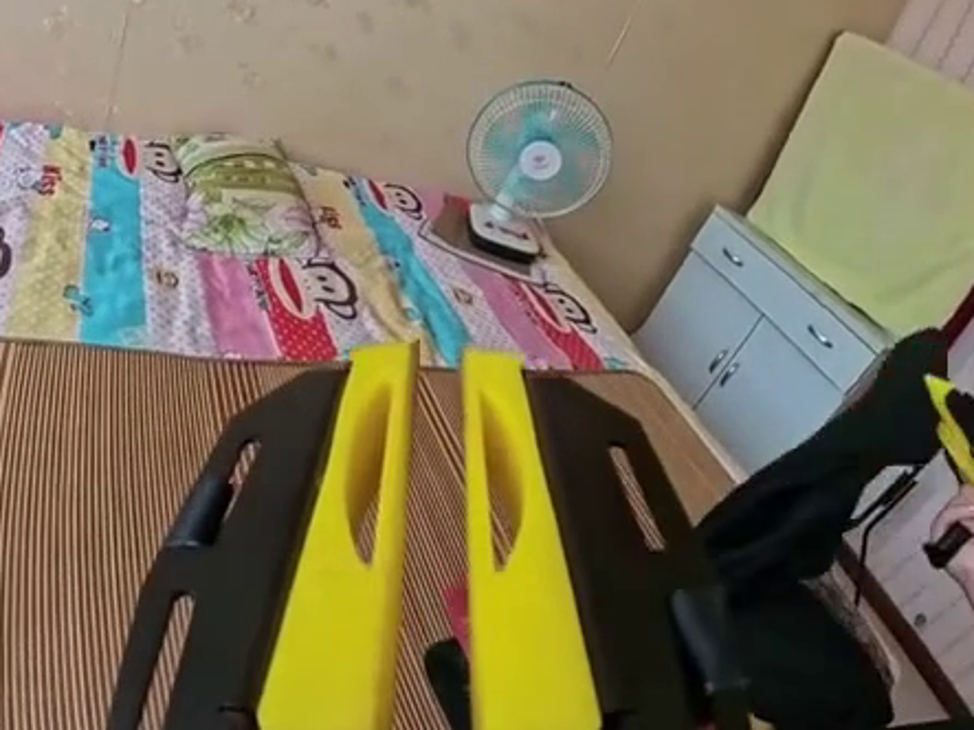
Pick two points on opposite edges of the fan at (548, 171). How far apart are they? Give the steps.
Actual span ≈ 30.4 cm
Edges: (473, 171), (607, 171)
Apparent span = 607 − 473 = 134 px
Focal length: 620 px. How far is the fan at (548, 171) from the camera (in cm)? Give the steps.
Depth = focal length × actual span / apparent span = 620 × 30.4 / 134 = 140.7 cm
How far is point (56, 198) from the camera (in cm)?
89.8
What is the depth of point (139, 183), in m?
1.04
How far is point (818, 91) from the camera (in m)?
1.77
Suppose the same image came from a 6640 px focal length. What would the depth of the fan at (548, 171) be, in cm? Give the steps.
Depth = focal length × actual span / apparent span = 6640 × 30.4 / 134 = 1506.4 cm
